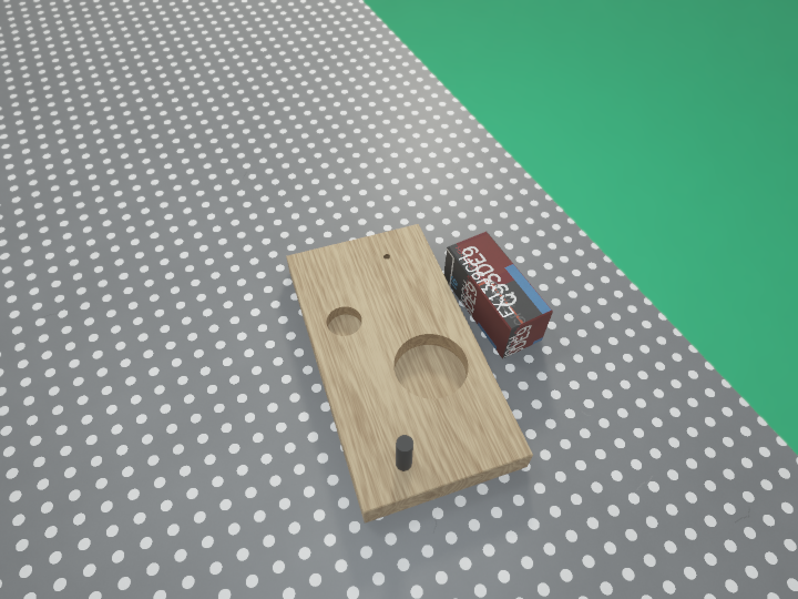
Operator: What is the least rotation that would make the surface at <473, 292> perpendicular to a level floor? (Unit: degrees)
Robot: 1
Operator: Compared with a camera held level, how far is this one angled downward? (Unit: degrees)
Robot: 54
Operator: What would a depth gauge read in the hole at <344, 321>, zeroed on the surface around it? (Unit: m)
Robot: 0.008
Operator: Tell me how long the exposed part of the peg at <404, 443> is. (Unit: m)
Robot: 0.025
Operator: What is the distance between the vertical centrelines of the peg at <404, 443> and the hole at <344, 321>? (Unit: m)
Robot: 0.090
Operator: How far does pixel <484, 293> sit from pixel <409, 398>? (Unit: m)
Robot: 0.074
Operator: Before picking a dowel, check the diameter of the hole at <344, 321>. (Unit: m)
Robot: 0.020
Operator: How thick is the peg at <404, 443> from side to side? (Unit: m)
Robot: 0.008
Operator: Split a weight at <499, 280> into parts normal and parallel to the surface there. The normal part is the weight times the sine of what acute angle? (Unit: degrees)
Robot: 90
